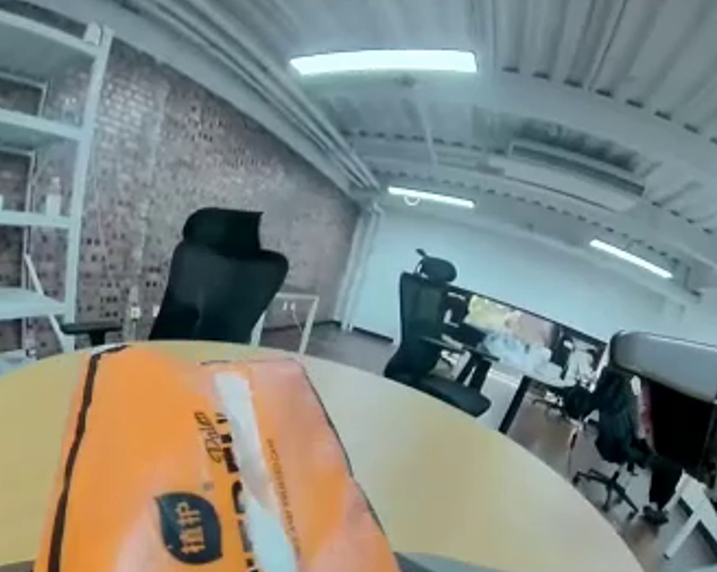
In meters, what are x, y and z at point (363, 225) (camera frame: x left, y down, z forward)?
(-0.102, -0.970, 5.724)

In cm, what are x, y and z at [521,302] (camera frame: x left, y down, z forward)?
(-244.9, 14.9, 523.8)

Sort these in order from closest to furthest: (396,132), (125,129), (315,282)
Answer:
(125,129) → (396,132) → (315,282)

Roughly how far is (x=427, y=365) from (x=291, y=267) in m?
2.739

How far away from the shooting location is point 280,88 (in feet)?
8.975

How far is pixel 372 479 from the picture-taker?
0.349 meters

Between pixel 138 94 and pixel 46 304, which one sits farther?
pixel 138 94

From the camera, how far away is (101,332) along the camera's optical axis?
0.854m

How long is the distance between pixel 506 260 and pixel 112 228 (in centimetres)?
513.0

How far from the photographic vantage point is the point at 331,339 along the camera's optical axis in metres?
4.510

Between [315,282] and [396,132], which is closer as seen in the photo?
[396,132]

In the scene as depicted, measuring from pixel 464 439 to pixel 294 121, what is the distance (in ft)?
11.670

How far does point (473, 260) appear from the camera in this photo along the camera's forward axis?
5408 millimetres

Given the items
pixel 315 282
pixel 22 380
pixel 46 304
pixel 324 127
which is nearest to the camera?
pixel 22 380

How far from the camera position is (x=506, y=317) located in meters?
5.295

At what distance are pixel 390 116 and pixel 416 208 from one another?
6.462 ft

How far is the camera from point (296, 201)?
4.026 m

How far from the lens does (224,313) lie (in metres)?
1.023

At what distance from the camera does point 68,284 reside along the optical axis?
1.096 meters

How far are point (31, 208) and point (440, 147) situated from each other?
3.987 meters

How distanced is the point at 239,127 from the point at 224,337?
250.2 centimetres

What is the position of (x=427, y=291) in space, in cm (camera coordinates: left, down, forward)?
(-37.9, 2.4, 195.8)

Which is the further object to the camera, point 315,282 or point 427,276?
point 315,282
